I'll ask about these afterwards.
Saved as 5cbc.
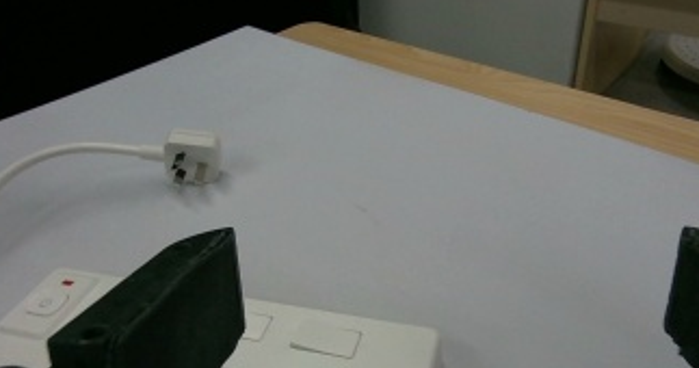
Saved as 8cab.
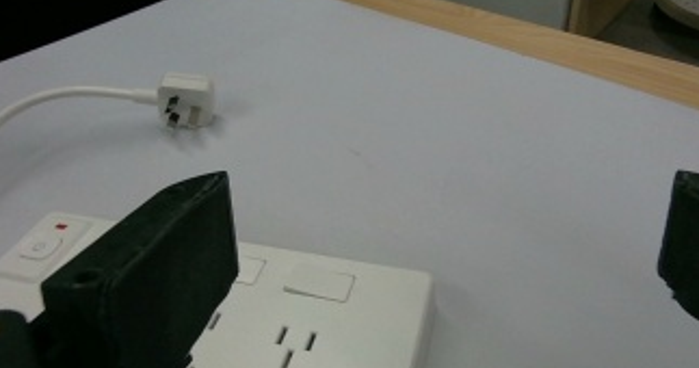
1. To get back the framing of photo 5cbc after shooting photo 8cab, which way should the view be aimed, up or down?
up
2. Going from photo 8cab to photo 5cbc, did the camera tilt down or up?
up
